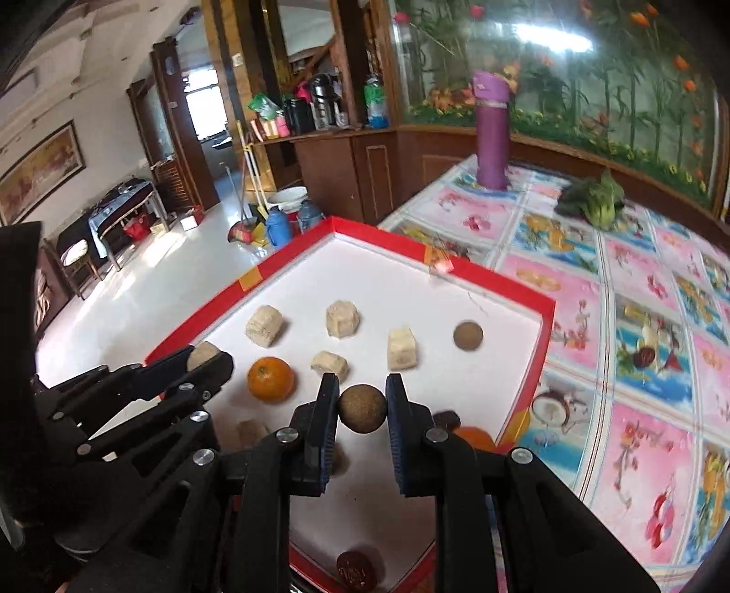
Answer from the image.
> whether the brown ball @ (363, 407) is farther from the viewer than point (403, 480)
Yes
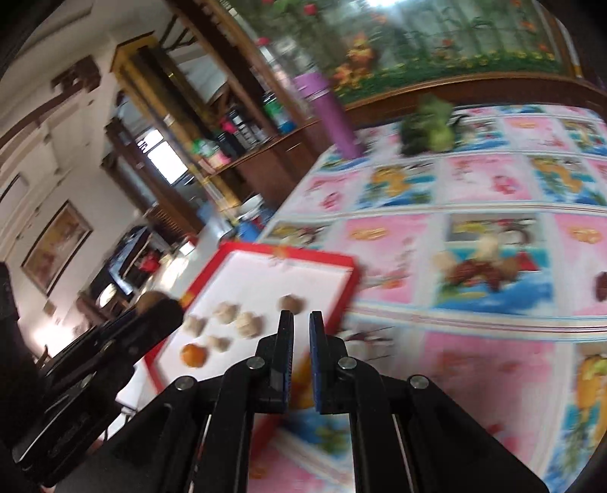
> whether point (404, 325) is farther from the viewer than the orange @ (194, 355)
No
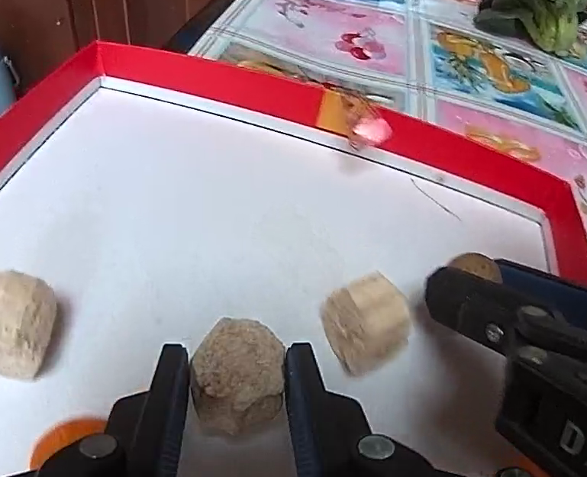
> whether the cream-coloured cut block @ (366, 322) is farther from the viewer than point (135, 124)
No
